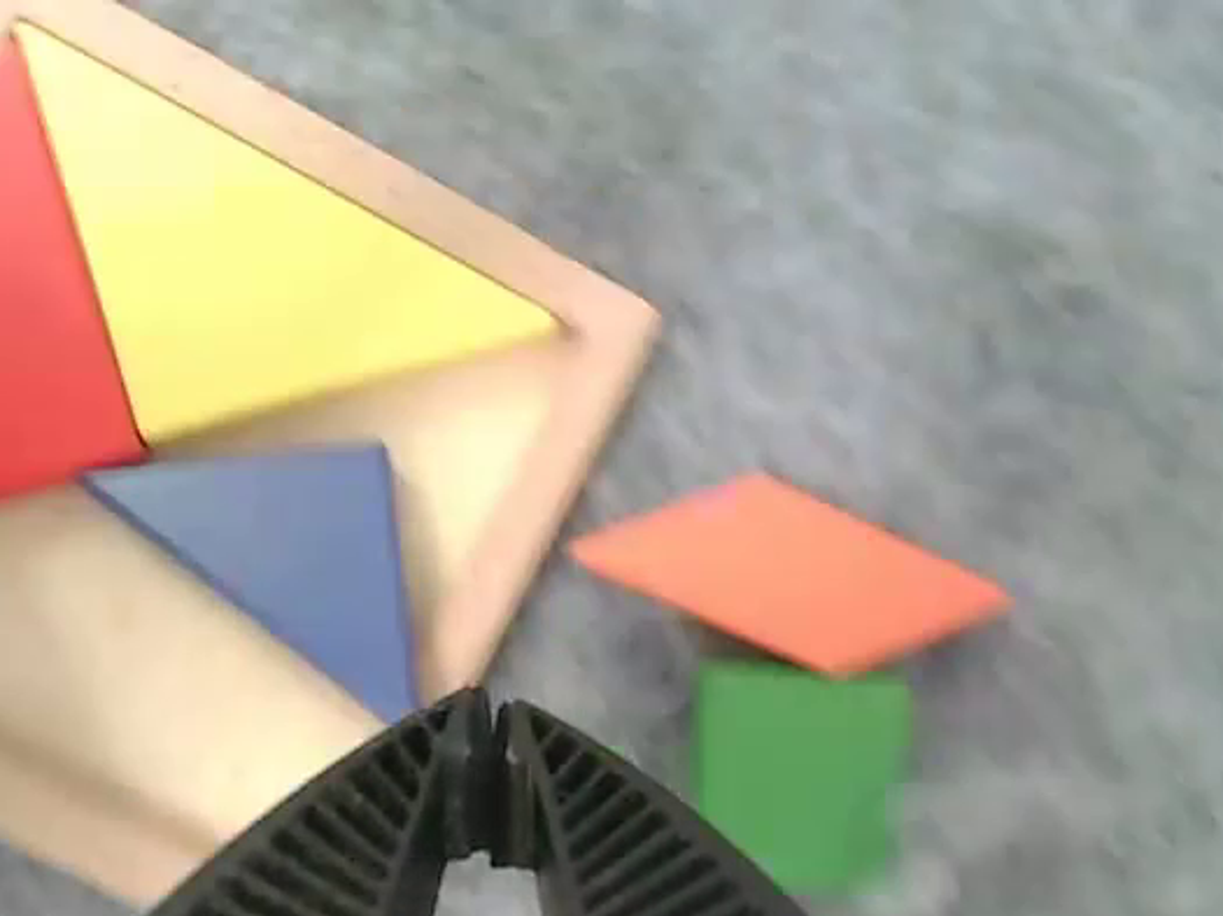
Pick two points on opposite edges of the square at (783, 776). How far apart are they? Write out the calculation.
True span ≈ 3.4 cm
Endpoints: (694, 766), (895, 789)
Apparent span = √((895 − 694)² + (789 − 766)²) = 202 px
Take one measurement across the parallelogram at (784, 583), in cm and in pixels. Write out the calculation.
True span ≈ 2.6 cm
Endpoints: (757, 646), (822, 501)
Apparent span = √((822 − 757)² + (646 − 501)²) = 159 px
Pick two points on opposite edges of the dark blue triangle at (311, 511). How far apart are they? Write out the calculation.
True span ≈ 3.1 cm
Endpoints: (238, 607), (361, 446)
Apparent span = √((361 − 238)² + (607 − 446)²) = 203 px
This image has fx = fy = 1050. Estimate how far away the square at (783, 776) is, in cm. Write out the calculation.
Depth = focal length × true span / apparent span = 1050 × 3.4 / 202 = 17.7 cm
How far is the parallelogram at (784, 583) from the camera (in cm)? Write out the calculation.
Depth = focal length × true span / apparent span = 1050 × 2.6 / 159 = 17.2 cm
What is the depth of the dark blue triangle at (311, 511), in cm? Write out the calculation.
Depth = focal length × true span / apparent span = 1050 × 3.1 / 203 = 16.0 cm
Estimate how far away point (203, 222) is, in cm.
16.7
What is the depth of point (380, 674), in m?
0.161
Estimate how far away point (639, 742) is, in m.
0.179
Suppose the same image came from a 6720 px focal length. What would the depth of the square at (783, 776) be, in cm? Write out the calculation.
Depth = focal length × true span / apparent span = 6720 × 3.4 / 202 = 113.1 cm
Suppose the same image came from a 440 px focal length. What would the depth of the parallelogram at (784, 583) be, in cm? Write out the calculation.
Depth = focal length × true span / apparent span = 440 × 2.6 / 159 = 7.2 cm
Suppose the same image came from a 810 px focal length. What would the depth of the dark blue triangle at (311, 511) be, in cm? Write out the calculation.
Depth = focal length × true span / apparent span = 810 × 3.1 / 203 = 12.4 cm
